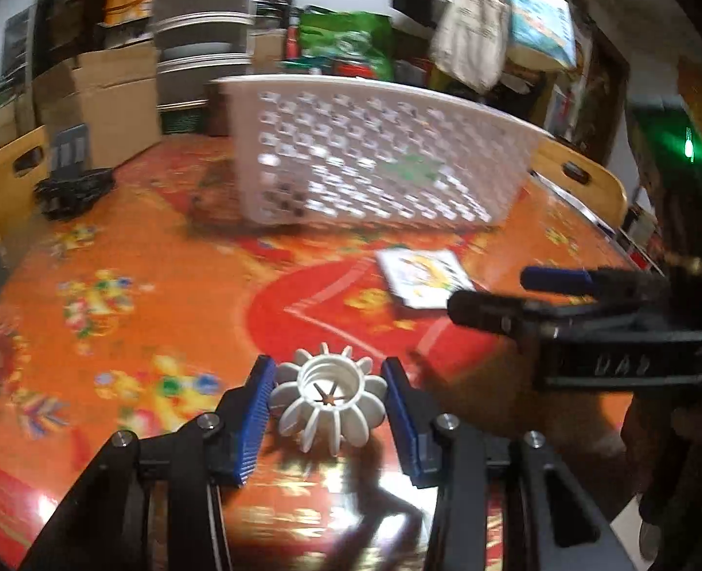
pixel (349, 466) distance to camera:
11.4 cm
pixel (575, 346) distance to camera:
8.8 cm
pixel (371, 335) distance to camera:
17.3 cm
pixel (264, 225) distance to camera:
24.6 cm
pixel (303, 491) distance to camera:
10.2 cm
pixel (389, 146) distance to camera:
19.9 cm
